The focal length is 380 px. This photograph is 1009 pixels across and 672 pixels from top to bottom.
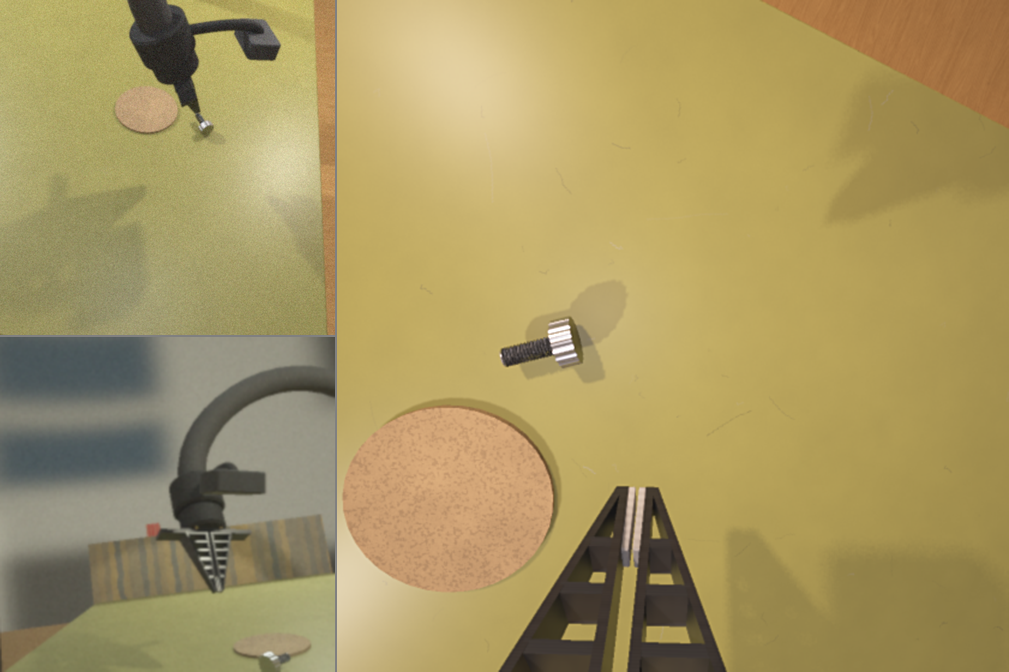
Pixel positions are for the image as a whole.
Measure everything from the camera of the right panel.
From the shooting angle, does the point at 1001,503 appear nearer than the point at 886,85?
No

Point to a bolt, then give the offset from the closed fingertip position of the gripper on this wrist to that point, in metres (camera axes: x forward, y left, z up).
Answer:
(560, 345), offset (0.061, 0.041, 0.043)

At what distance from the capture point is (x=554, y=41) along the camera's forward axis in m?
0.175

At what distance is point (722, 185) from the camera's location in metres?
0.192

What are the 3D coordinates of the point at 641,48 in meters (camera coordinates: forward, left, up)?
(0.179, 0.015, 0.136)

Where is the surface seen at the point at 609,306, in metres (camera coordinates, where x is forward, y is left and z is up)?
(0.195, 0.032, 0.015)

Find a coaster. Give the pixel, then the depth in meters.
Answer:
(449, 498), 0.197 meters

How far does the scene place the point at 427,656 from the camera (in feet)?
0.697

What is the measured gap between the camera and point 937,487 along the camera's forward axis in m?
0.231

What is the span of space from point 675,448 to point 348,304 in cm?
17.7

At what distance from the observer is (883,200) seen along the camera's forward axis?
0.202m

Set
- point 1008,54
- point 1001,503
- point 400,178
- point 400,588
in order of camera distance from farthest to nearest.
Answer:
1. point 1008,54
2. point 1001,503
3. point 400,588
4. point 400,178

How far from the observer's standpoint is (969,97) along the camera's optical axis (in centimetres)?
90.2

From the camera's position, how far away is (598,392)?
0.201 m

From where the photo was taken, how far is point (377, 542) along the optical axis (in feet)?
0.643

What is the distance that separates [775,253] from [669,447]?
0.392 ft

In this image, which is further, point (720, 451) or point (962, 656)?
point (962, 656)

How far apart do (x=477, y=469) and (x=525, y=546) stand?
0.050m

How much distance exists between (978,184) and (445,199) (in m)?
0.276
